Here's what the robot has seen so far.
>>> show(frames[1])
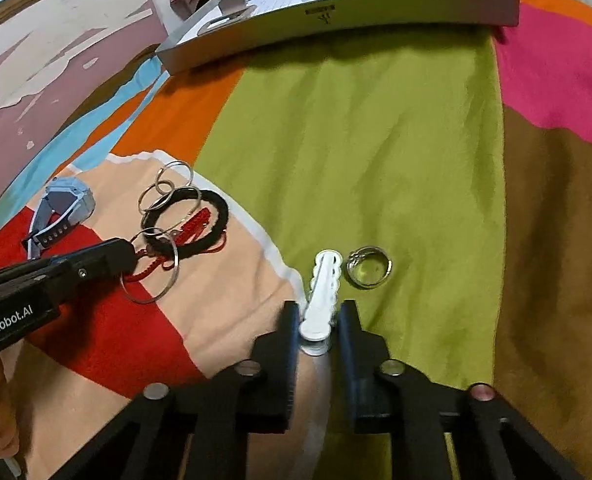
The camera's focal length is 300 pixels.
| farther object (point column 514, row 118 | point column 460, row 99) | point column 460, row 99 |
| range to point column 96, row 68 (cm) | 71.6 |
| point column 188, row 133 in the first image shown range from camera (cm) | 21.9 |
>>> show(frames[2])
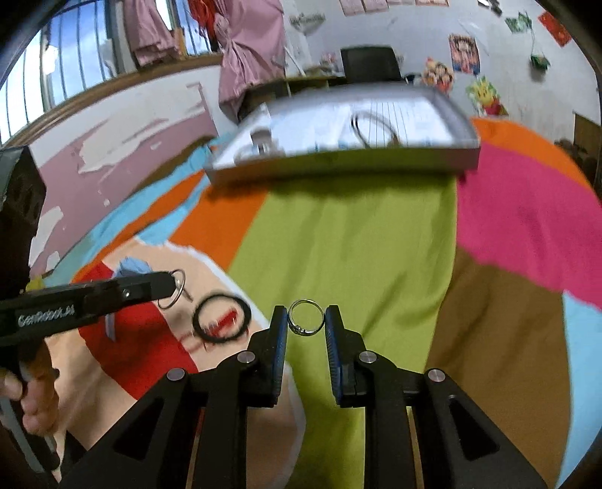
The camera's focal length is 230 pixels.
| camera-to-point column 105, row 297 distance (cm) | 9.2 |
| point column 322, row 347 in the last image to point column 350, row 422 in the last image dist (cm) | 6.2 |
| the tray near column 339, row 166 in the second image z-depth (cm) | 22.5 |
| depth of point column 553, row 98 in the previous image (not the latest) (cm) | 13.7 |
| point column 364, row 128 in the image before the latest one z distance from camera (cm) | 18.2 |
